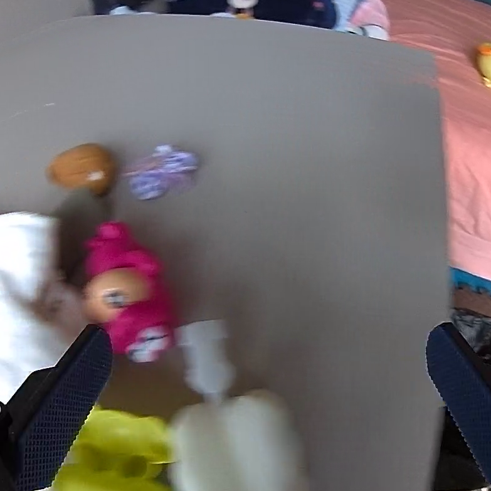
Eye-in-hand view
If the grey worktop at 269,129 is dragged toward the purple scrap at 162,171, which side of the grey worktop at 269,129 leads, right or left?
Left
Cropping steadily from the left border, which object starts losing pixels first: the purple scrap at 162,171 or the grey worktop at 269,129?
The purple scrap
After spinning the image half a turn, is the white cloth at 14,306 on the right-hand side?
Yes
